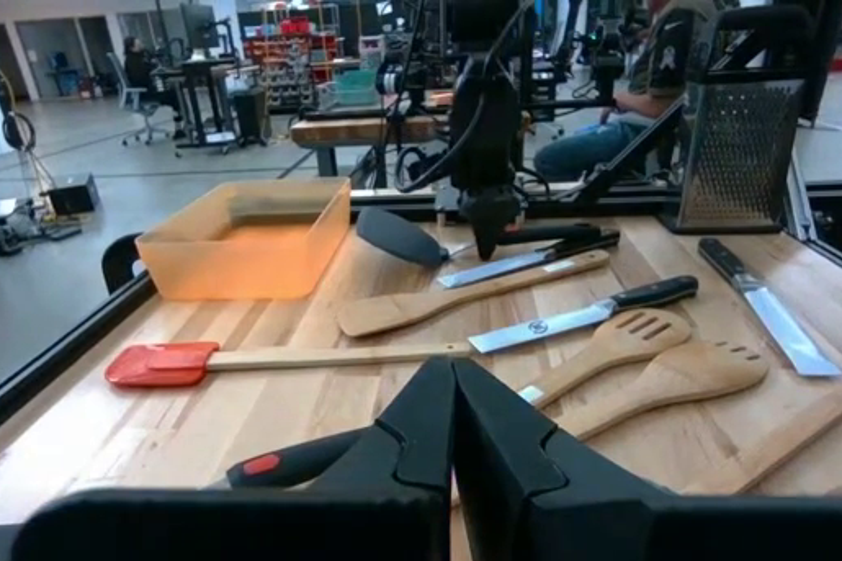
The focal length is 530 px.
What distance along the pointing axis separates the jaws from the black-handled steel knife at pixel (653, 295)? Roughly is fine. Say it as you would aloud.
Three hundred sixty millimetres.
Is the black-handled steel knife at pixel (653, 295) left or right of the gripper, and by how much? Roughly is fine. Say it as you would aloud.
Right by two hundred thirteen millimetres.
